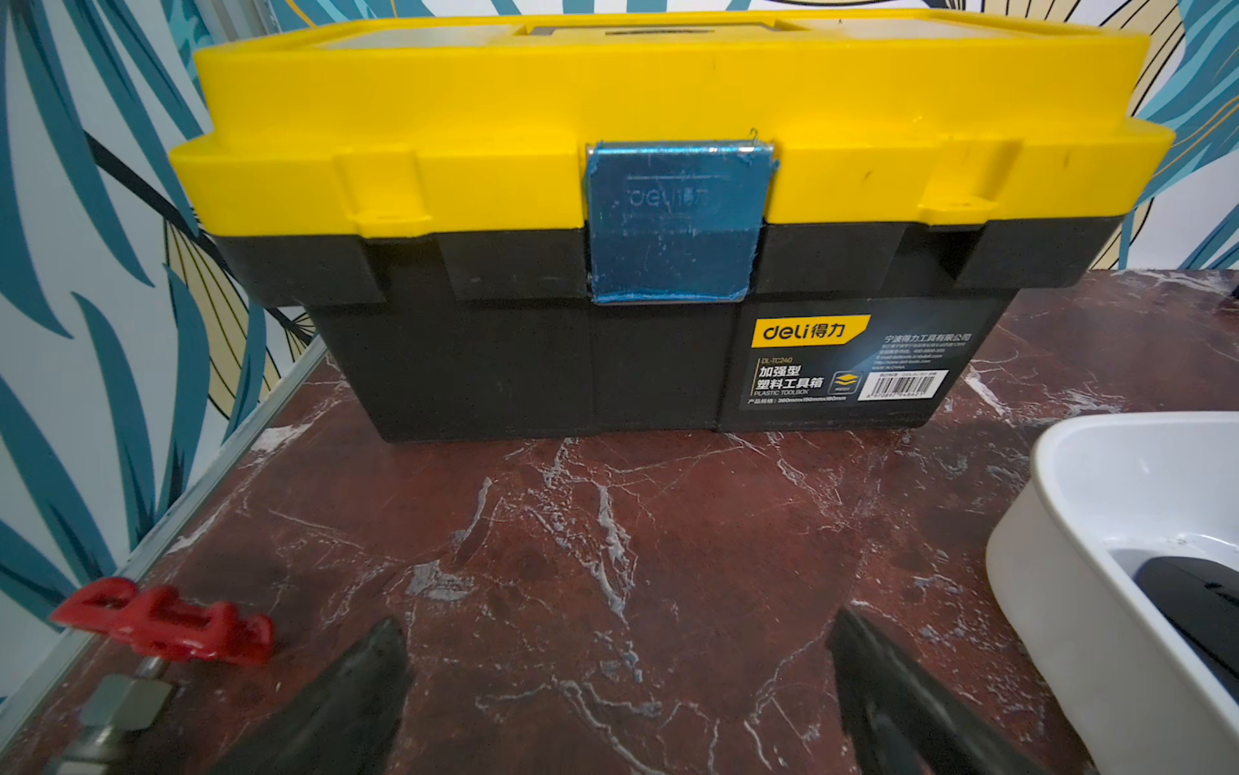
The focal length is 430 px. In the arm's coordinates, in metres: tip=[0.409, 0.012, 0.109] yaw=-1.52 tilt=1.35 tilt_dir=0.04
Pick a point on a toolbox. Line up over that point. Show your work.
Toolbox: pixel (729, 221)
Spot straight below the gripper: (613, 755)
Gap right in the picture ≈ 0.041 m
Gap up in the picture ≈ 0.117 m
Picture right, in the arm's axes = (cos(yaw), sin(yaw)) = (cos(-1.52), sin(-1.52)) = (0.051, -0.999)
Picture up, in the arm's axes = (-sin(yaw), cos(yaw)) = (0.999, 0.051)
Move = gap right · picture right + gap up · picture up = 0.041 · (0.051, -0.999) + 0.117 · (0.999, 0.051) = (0.119, -0.035) m
Target = tip + move = (0.409, 0.012) + (0.119, -0.035) = (0.528, -0.023) m
Length of the move = √(0.119² + (-0.035)²) = 0.124 m
Lined up before moving (within 0.02 m)? 0.124 ≥ 0.02, so no
